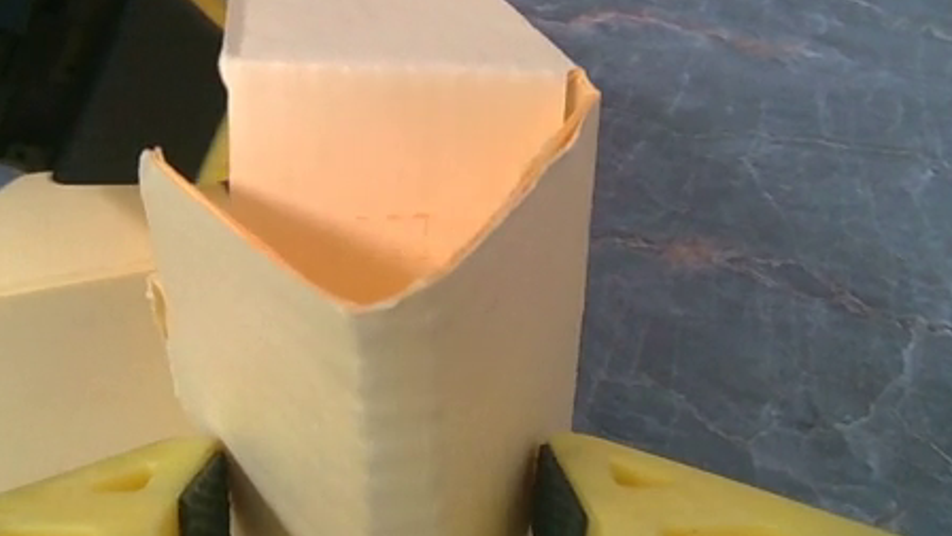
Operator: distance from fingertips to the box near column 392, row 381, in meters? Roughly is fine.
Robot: 0.04 meters
